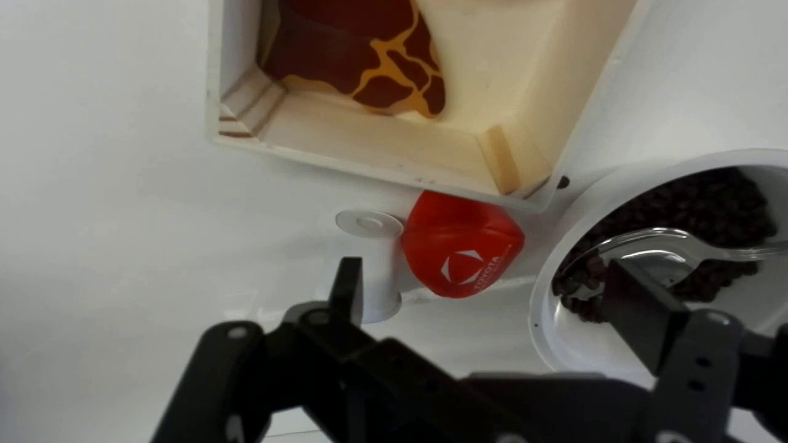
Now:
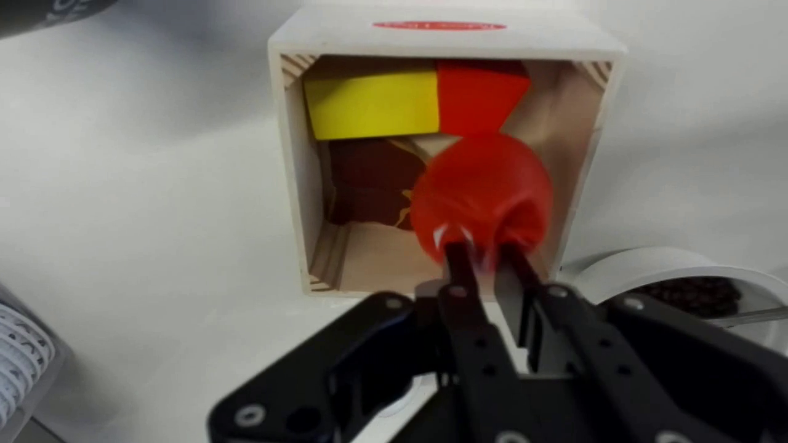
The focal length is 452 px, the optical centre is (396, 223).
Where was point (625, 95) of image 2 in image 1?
out of view
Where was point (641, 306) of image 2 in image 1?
on the gripper
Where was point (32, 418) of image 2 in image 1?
out of view
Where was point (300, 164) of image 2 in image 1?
out of view
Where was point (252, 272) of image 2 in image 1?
[174, 163]
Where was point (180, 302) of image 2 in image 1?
[68, 204]
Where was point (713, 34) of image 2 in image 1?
out of view
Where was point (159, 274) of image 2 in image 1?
[37, 155]
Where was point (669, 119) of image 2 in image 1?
out of view
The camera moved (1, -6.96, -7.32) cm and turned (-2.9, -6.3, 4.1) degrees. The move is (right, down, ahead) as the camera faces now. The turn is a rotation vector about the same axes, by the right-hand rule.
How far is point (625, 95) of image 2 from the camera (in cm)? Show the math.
In image 1: out of view, so can't triangulate
Estimated depth ≈ 23.2 cm
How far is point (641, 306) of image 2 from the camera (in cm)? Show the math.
In image 1: it moves with the camera, so can't triangulate
Estimated depth ≈ 11.8 cm
